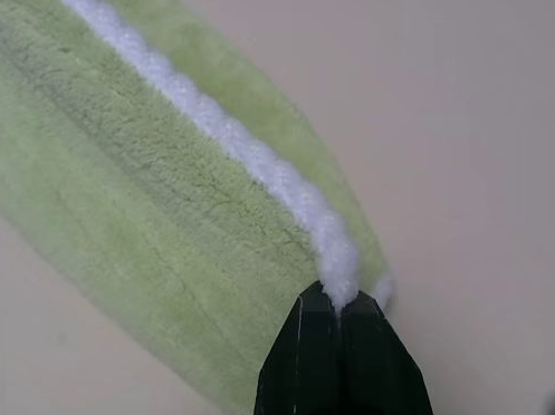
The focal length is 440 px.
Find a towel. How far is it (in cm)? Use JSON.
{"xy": [146, 158], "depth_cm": 15.9}
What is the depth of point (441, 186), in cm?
22.7
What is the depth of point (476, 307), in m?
0.213
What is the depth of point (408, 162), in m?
0.227
